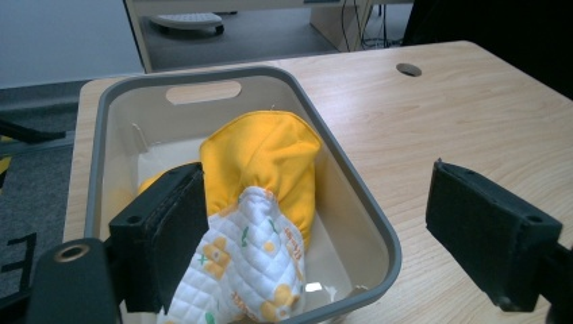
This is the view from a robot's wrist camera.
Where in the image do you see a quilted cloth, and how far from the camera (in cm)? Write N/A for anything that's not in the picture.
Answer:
[250, 269], 18.8 cm
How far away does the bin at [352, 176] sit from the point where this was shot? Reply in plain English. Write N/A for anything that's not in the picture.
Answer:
The bin at [352, 176] lies at roughly 23.7 cm from the camera.
